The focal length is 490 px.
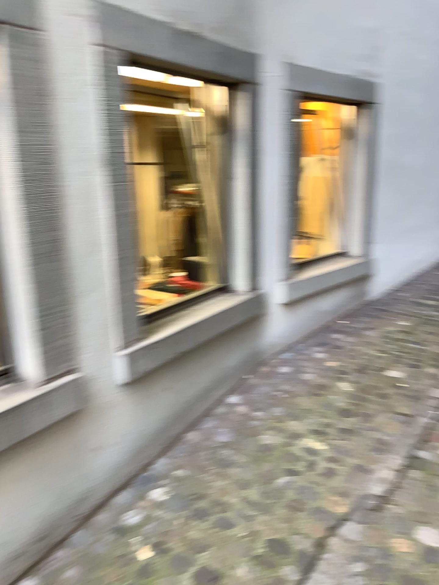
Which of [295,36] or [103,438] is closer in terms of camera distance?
[103,438]

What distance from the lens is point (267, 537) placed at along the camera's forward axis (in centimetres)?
181

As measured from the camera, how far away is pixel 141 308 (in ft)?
8.20

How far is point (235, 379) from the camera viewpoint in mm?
2938

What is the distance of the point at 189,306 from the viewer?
266 centimetres

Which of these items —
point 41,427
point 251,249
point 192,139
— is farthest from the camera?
point 251,249

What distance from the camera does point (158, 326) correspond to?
235 cm

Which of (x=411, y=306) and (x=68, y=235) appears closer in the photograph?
(x=68, y=235)

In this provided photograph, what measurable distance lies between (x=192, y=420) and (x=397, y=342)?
1530mm

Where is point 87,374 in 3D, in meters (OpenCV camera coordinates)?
(-0.52, 0.35, 1.94)

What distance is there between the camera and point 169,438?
2412 millimetres

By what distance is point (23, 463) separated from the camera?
172cm

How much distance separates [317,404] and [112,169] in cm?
160

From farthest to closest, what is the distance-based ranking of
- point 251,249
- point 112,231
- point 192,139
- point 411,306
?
point 411,306
point 251,249
point 192,139
point 112,231

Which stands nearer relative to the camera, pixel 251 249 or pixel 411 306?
pixel 251 249

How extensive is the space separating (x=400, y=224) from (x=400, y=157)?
1.99 feet

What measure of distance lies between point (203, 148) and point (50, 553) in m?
2.05

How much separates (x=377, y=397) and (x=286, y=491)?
88 cm

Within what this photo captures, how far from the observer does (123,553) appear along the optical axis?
1.77 m

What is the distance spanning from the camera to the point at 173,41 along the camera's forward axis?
7.16 feet

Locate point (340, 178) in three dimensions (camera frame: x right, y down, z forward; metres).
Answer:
(0.96, -0.84, 3.82)

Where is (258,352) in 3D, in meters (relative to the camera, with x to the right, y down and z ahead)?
(0.26, 0.43, 3.20)

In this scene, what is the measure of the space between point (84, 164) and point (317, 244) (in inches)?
101
